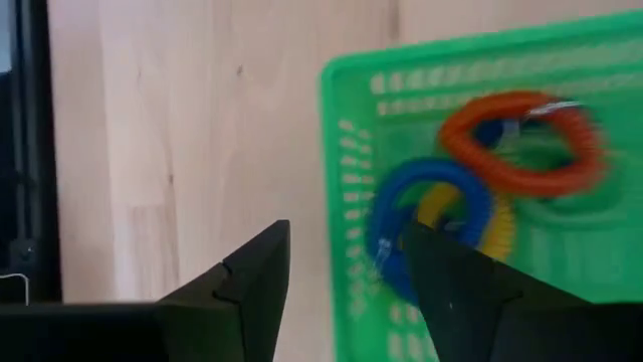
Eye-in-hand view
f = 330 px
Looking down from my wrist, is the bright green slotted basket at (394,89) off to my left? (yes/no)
no

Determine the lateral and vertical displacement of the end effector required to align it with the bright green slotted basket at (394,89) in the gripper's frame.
right by 24 millimetres; up by 41 millimetres

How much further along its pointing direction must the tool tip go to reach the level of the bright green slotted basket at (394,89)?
about 62 millimetres

